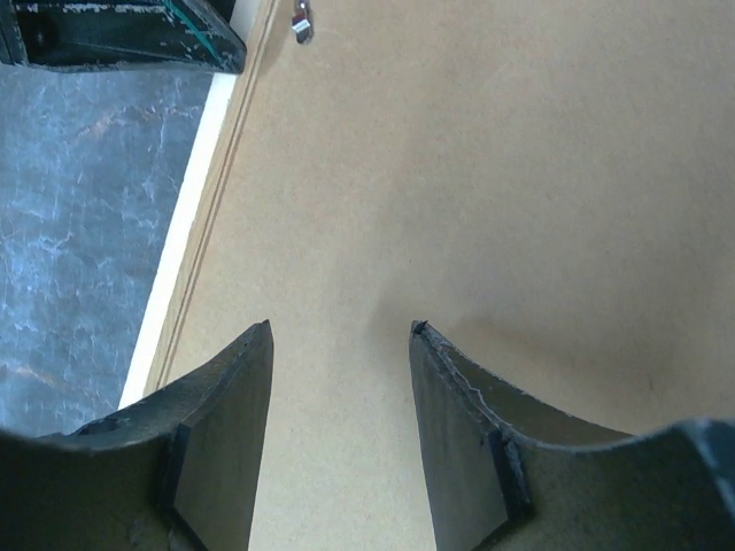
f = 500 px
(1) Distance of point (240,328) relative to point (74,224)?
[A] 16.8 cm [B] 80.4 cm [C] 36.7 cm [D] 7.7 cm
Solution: A
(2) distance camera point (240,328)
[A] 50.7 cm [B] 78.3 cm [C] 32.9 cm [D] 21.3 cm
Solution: D
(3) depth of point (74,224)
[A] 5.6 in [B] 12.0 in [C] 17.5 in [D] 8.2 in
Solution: B
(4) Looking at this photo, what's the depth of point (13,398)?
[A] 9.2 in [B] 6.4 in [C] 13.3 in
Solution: C
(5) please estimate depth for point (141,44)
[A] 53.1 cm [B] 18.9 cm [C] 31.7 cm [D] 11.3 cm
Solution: B
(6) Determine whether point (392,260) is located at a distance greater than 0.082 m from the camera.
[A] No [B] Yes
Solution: B
